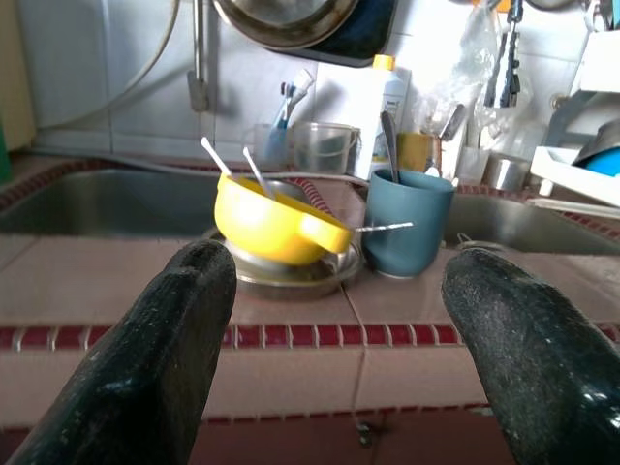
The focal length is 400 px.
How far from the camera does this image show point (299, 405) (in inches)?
12.05

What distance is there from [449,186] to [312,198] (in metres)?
0.28

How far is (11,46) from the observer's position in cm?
60.1

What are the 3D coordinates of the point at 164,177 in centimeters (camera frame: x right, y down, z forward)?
(-26.4, -9.0, 68.6)

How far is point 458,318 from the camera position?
9.8 centimetres

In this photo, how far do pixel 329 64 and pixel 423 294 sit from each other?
21.61 inches

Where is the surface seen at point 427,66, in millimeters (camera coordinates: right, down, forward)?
(228, -327, 784)

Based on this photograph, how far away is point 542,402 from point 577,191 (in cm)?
79.0

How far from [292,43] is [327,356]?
586 millimetres

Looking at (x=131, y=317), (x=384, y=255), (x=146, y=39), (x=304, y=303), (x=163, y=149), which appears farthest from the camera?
(x=163, y=149)

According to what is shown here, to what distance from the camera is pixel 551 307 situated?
6.9 cm

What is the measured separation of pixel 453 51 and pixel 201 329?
827 millimetres

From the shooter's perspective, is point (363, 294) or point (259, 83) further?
point (259, 83)

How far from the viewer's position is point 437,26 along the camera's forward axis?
76.1 centimetres

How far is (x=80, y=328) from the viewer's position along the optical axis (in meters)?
0.26

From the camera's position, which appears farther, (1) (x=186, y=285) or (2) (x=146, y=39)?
(2) (x=146, y=39)

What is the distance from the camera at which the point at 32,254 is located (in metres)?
0.35

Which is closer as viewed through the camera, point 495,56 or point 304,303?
point 304,303

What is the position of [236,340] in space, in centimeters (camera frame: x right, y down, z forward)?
(-5.5, 7.9, 27.7)

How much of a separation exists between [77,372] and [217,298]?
32 mm

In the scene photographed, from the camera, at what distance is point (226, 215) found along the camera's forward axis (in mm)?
303

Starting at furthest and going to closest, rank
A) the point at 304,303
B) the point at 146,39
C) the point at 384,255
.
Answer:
the point at 146,39 → the point at 384,255 → the point at 304,303

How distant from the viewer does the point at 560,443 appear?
0.204 ft
